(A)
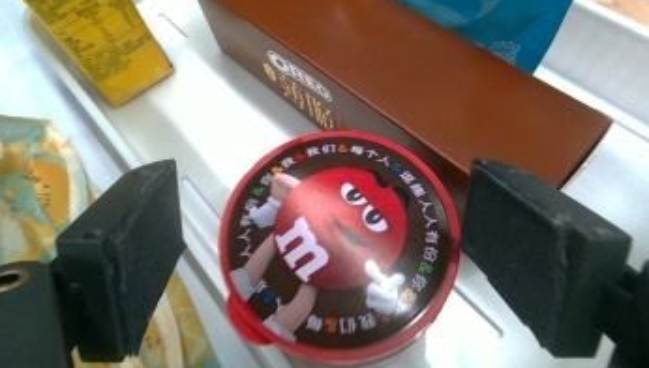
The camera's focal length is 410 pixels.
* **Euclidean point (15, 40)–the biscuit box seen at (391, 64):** 268 mm
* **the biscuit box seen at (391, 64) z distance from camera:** 158 mm
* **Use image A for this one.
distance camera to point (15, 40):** 265 mm
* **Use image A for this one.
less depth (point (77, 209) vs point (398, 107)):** Point (398, 107)
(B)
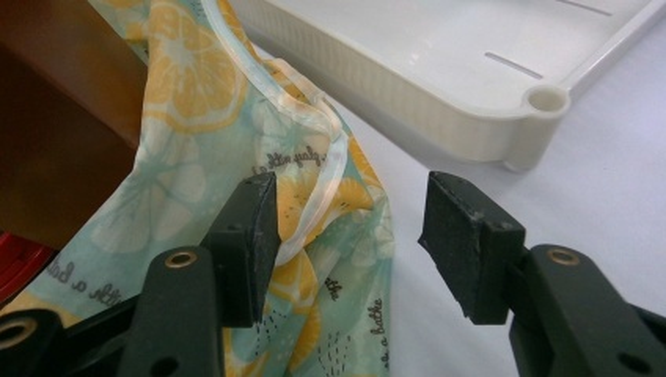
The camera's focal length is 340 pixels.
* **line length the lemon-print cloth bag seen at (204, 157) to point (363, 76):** 107 mm
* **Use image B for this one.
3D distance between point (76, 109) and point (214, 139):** 40 mm
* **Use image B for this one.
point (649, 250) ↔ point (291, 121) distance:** 145 mm
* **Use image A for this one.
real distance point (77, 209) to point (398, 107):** 145 mm
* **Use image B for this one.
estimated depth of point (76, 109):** 77 mm
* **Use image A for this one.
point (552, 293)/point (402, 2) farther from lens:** Point (402, 2)
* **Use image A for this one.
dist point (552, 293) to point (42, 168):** 205 mm
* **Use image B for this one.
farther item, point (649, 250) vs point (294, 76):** Point (294, 76)
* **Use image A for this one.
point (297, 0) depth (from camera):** 178 mm
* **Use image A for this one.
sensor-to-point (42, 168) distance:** 182 mm
